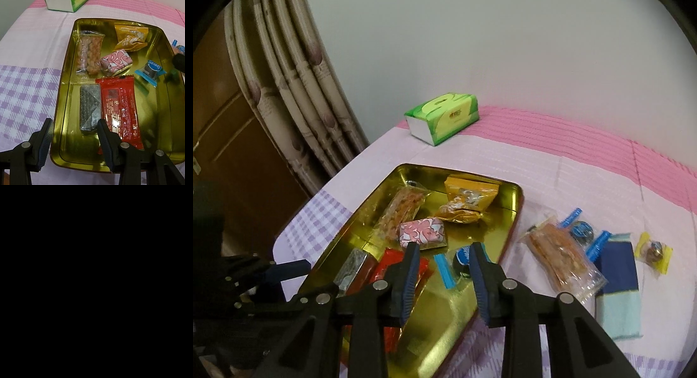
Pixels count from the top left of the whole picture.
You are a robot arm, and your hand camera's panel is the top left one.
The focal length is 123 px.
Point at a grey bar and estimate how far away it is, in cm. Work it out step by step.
Pixel: (90, 108)
Opposite edges: (90, 84), (90, 131)
Size in the image = 131 - 84 = 47 px
Real size ≈ 5.9 cm
Distance = focal length · real size / size in the image = 123 · 5.9 / 47 = 15.4 cm
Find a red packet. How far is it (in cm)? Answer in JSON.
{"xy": [120, 108], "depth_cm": 16.3}
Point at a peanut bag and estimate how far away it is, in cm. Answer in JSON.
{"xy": [90, 56], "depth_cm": 19.9}
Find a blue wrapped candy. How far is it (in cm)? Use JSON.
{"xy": [150, 71], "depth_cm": 17.2}
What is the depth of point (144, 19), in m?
0.264
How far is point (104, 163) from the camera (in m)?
0.144
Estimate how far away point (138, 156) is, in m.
0.063
